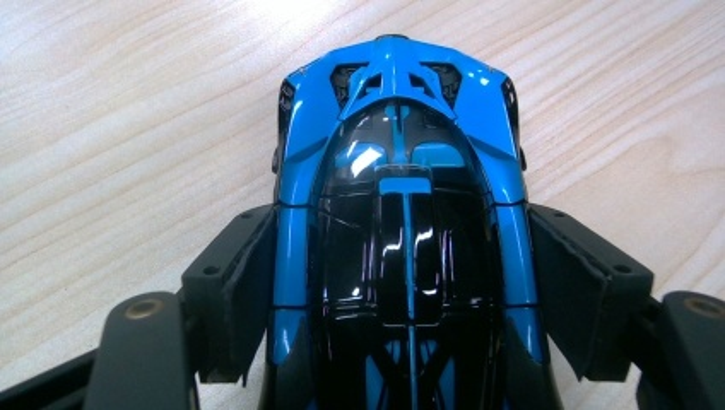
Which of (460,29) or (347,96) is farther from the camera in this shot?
(460,29)

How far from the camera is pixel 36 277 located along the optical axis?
0.112 meters

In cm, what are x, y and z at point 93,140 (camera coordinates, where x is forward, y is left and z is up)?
(12.8, 9.3, 2.2)

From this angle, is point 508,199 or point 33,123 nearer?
point 508,199

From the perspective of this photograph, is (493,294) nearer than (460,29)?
Yes

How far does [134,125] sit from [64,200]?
1.30 inches

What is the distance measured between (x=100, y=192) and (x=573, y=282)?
0.451 ft

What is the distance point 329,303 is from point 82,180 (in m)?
0.101

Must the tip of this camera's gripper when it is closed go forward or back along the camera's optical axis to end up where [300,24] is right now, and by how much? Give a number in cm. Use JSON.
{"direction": "forward", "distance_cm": 3.1}

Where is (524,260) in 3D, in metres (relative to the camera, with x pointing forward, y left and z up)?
(0.081, -0.036, -0.012)

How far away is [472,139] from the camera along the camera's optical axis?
0.289 feet

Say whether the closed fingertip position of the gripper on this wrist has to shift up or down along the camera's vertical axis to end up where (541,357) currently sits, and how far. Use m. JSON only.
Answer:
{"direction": "down", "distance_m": 0.024}

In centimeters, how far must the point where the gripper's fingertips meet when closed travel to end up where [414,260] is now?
3.5

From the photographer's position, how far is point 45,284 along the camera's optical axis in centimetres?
11.1

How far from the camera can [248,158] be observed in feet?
0.409

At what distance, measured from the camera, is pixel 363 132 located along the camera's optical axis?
90 millimetres

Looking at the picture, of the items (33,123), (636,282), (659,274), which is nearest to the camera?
(636,282)

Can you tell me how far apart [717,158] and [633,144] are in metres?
0.027

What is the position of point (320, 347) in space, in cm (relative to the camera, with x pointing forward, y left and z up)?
(7.7, 0.8, -3.0)

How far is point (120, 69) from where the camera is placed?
138 millimetres

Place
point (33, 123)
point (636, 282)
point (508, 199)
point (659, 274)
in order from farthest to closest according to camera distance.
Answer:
point (33, 123) → point (659, 274) → point (508, 199) → point (636, 282)

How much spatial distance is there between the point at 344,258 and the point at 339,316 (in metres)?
0.012

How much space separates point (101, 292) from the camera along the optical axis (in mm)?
110

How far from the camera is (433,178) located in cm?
8.5

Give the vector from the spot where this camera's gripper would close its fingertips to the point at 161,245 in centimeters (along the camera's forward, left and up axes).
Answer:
(0.2, 7.3, -0.6)

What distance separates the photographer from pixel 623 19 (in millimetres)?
143

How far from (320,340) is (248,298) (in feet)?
0.059
